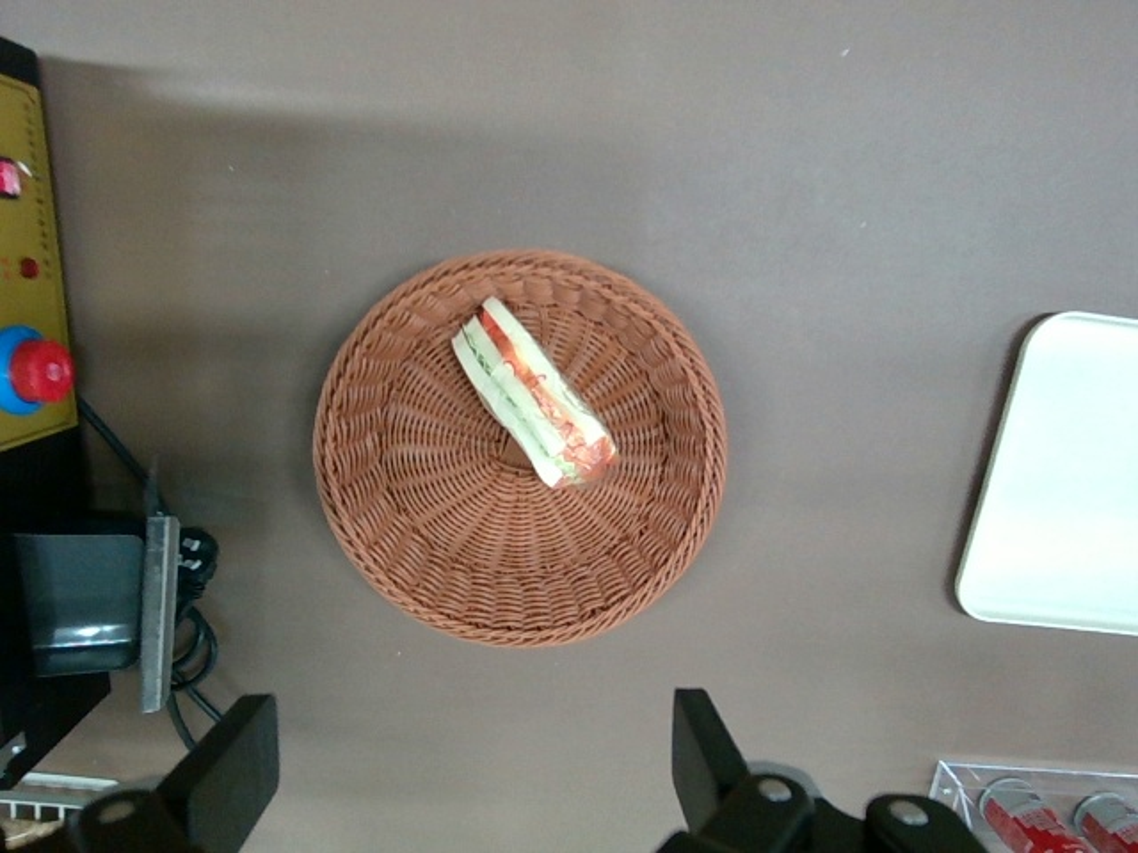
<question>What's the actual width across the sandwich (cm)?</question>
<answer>4.8</answer>
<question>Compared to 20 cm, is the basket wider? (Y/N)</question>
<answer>Y</answer>
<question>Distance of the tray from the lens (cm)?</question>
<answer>57.3</answer>
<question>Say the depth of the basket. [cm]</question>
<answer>54.5</answer>
